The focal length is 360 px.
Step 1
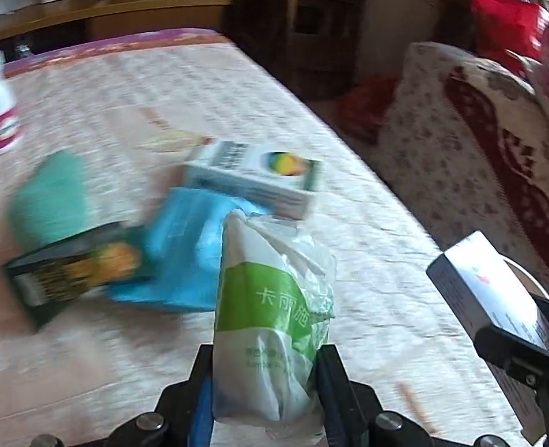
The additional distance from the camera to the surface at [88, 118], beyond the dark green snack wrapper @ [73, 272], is 18 cm.
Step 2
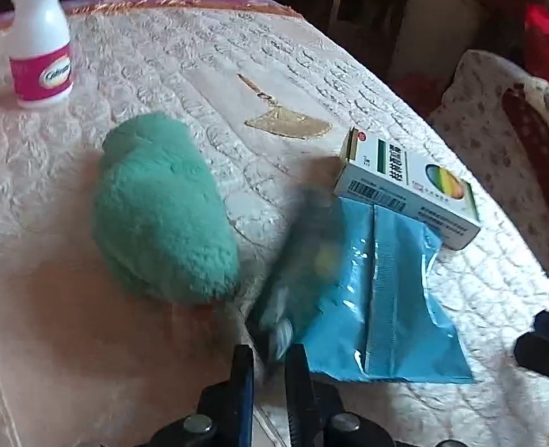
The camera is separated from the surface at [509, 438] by 14 cm.
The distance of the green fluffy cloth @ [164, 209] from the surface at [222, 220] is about 2 cm.
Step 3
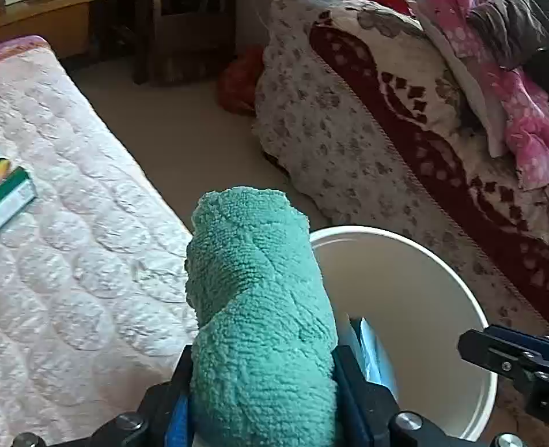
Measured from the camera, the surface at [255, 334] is 9 cm away.
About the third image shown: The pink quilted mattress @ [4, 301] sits 16 cm from the camera.
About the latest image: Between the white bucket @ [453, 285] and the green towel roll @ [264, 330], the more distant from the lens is the white bucket.
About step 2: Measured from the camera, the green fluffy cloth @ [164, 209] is 12 cm away.
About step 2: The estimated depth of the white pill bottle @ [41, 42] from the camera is 18 cm.
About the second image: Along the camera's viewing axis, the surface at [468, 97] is 79 cm out.
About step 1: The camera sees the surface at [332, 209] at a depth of 31 cm.
